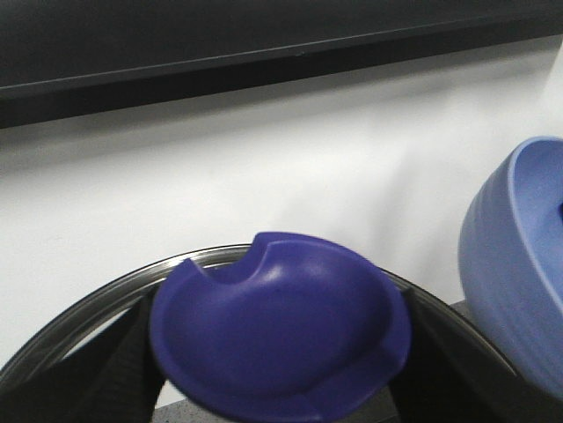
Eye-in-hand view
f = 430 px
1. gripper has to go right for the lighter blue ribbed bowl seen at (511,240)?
yes
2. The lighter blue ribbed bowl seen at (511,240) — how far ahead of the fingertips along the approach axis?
6.2 centimeters along the approach axis.
